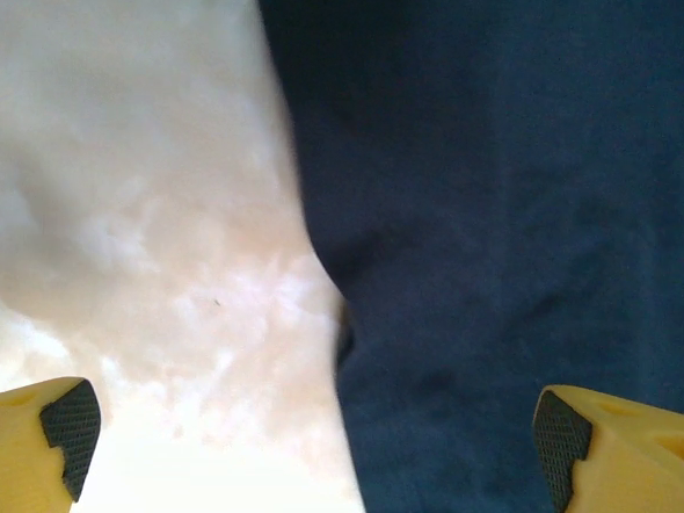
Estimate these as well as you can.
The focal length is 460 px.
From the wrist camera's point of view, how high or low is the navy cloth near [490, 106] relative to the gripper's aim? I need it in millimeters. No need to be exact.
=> up 41
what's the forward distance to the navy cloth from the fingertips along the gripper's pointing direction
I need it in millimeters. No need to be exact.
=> 107
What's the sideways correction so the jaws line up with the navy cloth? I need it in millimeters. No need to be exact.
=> right 66
